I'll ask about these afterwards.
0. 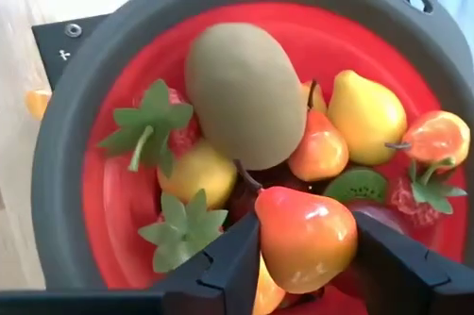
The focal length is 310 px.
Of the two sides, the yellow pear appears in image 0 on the right.
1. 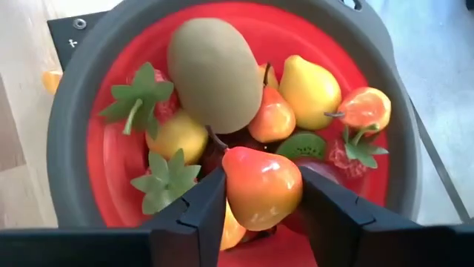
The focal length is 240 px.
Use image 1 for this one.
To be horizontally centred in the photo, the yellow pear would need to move left.
